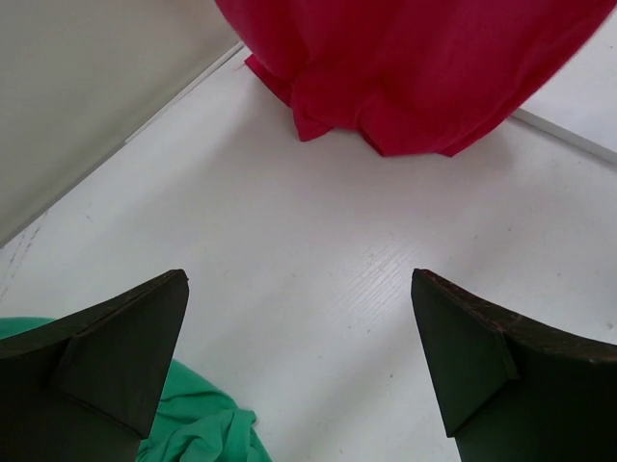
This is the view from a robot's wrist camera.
the point at 518,68 camera range = 32.6 centimeters
camera depth of the point at 243,49 = 57.1 centimeters
the point at 209,361 range from camera = 41.3 centimeters
viewer distance to the point at 259,166 = 48.9 centimeters
